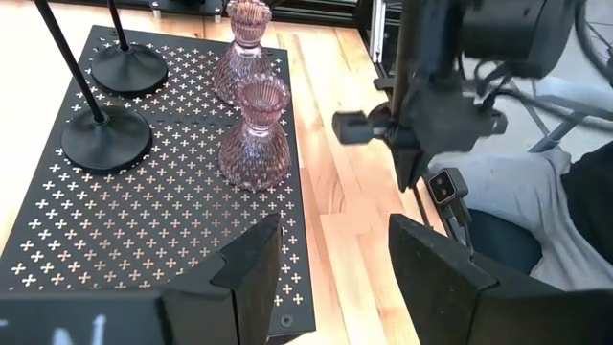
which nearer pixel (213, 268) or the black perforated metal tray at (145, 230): pixel (213, 268)
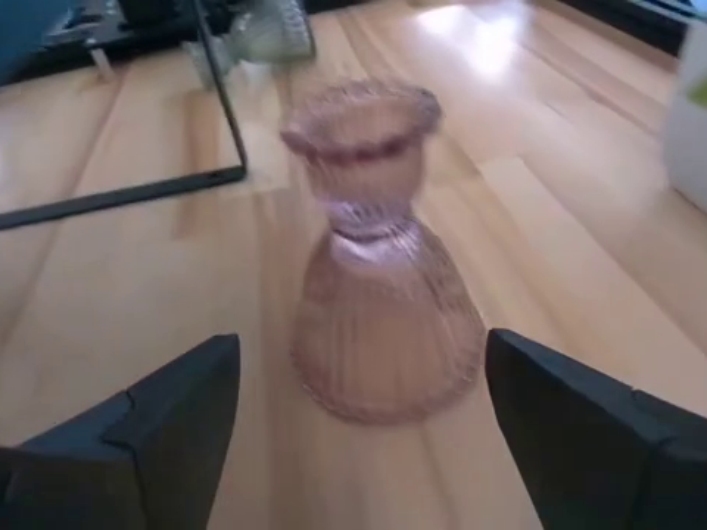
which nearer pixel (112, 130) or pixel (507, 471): pixel (507, 471)
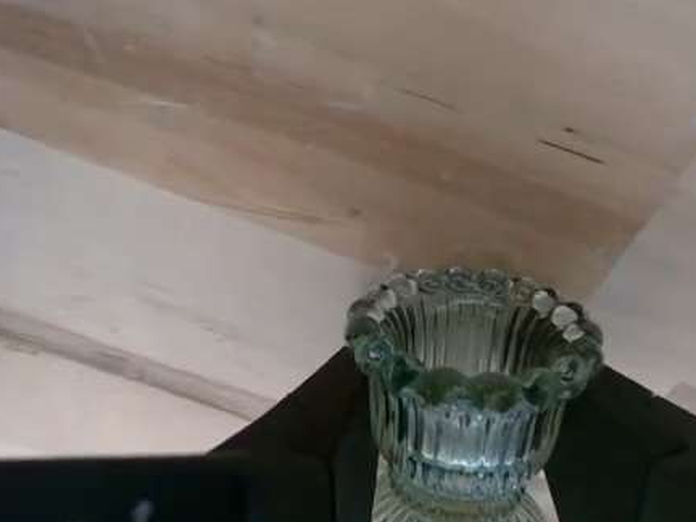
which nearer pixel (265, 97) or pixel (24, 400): pixel (265, 97)
